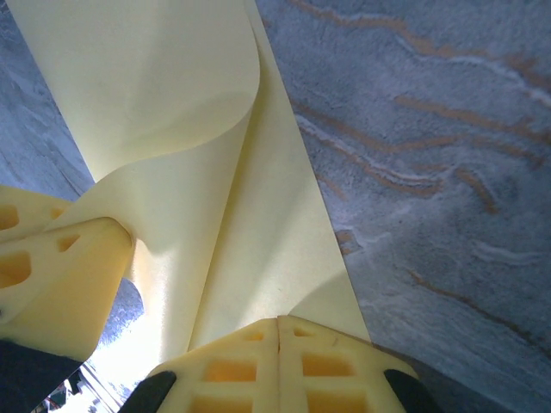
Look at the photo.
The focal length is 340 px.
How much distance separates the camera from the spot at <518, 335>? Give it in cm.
About 5.4 centimetres.
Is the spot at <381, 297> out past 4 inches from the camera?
No.
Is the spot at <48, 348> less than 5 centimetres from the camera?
No.
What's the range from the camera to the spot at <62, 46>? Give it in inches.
About 4.7 inches.
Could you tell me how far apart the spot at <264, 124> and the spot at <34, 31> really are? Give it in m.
About 0.117 metres.
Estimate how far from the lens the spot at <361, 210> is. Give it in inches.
About 2.6 inches.
